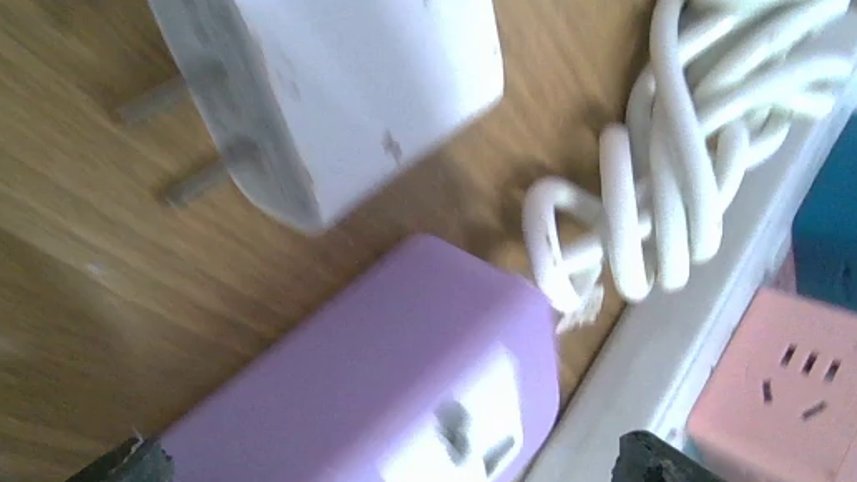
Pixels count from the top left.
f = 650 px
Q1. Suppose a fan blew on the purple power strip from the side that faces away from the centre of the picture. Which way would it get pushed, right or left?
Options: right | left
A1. right

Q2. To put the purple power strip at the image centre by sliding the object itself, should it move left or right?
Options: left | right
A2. right

